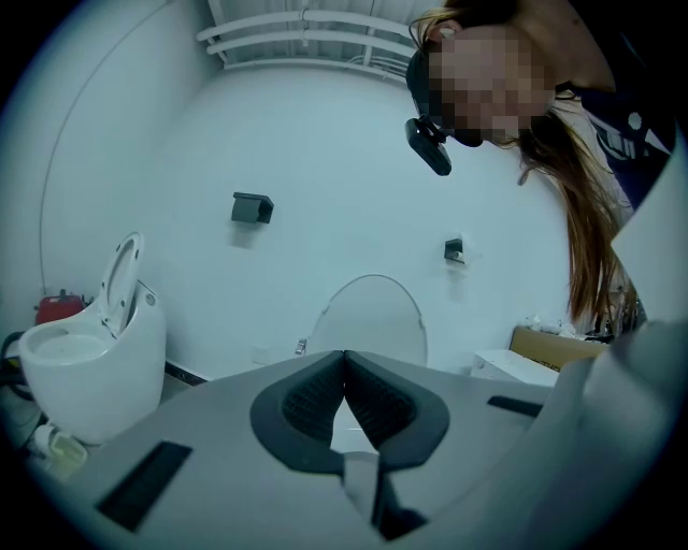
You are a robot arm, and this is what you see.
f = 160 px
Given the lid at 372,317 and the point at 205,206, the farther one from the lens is the point at 205,206.
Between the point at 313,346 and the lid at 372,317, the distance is 20.0 cm.
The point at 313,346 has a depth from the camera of 44.9 cm.
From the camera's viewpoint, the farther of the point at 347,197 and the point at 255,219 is the point at 347,197.
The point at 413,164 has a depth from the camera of 89.9 cm.
